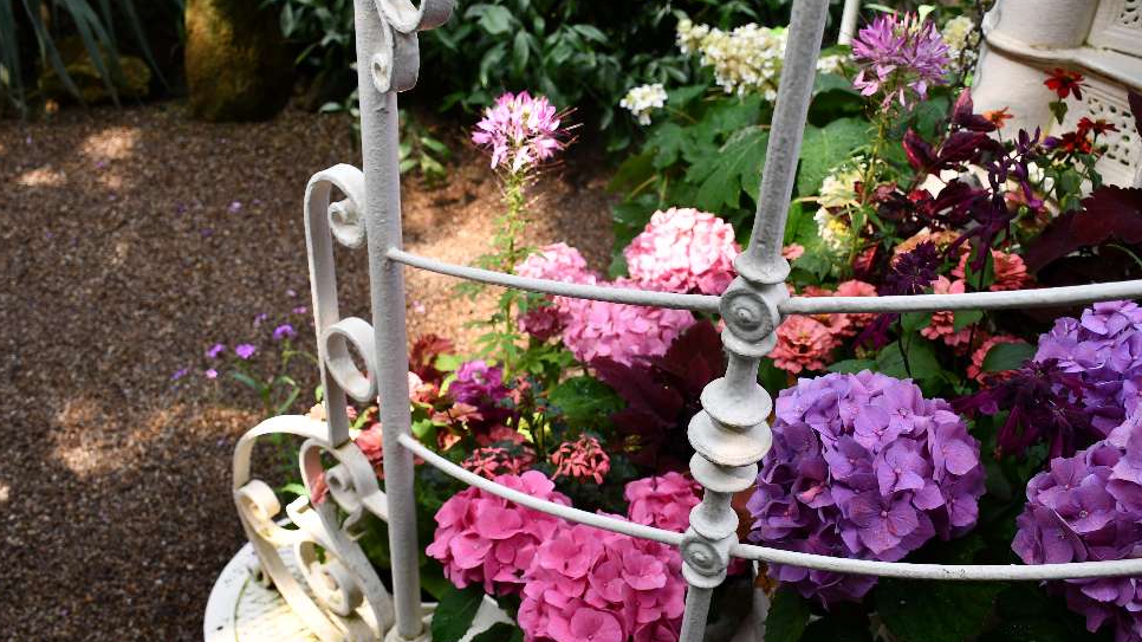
distance from camera to the stone boulder seen at x=232, y=47: 2.9 m.
the curled metal scroll ornament seen at x=318, y=542 depth estimate: 1.5 m.
range the pink hydrangea bloom seen at x=602, y=609 to the stone boulder seen at x=232, y=47: 2.0 m.
